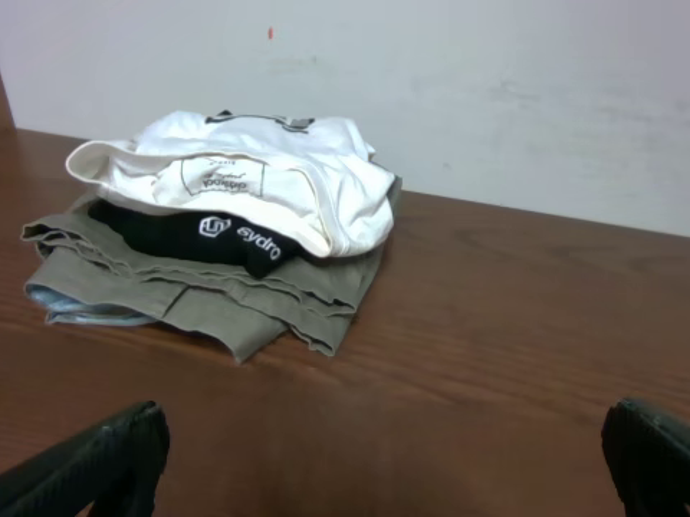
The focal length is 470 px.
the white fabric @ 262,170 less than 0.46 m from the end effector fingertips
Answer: yes
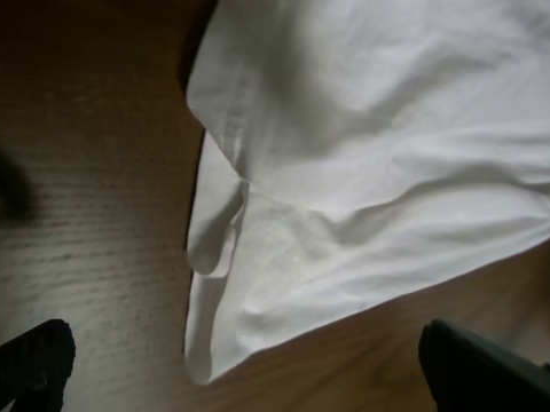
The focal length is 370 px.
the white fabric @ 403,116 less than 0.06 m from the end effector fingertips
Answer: no
